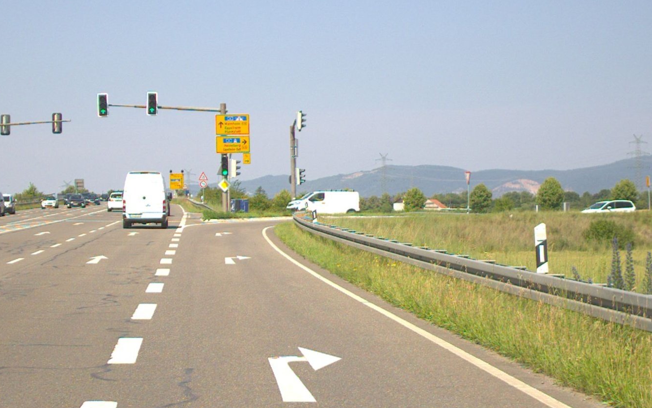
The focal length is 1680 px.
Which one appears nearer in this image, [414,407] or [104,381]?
[414,407]

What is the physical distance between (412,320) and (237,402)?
9094 mm

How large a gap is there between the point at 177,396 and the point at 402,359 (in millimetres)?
3927

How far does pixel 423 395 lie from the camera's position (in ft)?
43.9

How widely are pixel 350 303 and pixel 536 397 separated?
11.6m

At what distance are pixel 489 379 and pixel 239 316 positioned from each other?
7.73 m

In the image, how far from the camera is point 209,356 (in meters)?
16.6

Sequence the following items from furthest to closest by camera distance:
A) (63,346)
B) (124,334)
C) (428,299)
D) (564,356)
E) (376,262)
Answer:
(376,262) > (428,299) > (124,334) > (63,346) > (564,356)

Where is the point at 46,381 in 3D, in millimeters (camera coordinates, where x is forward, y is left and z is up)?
(14096, 2353, -1484)

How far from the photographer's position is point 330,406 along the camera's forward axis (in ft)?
41.4

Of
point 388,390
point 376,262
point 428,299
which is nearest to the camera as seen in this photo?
point 388,390

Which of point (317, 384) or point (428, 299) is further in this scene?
point (428, 299)

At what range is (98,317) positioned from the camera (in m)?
21.7

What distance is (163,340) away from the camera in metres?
18.5

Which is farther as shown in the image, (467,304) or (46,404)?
(467,304)

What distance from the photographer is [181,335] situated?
1915 centimetres

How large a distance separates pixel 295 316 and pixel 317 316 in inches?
11.6

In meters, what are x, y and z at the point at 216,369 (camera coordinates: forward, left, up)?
(15.29, 1.00, -1.50)

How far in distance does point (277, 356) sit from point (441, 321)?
495 cm

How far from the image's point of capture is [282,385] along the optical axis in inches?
552

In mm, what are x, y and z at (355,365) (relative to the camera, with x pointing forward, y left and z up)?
(15896, -279, -1510)

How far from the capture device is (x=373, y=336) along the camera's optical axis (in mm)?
19165

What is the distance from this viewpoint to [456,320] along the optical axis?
20.3 meters
